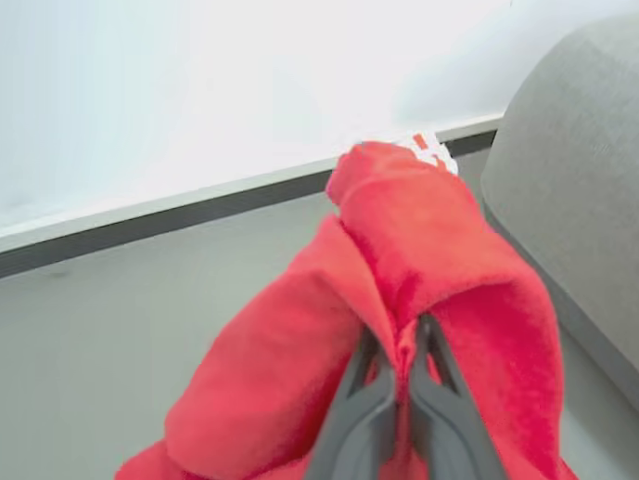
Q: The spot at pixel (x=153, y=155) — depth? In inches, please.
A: 23.9 inches.
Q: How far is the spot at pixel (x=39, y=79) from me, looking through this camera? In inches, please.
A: 19.8 inches.
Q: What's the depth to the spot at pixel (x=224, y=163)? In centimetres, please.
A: 65.4 centimetres.
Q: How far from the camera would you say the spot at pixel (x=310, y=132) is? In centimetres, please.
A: 67.6 centimetres.
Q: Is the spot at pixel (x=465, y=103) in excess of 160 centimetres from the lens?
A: No.
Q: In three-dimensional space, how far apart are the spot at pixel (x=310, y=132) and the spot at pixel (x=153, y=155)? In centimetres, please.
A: 20.9 centimetres.
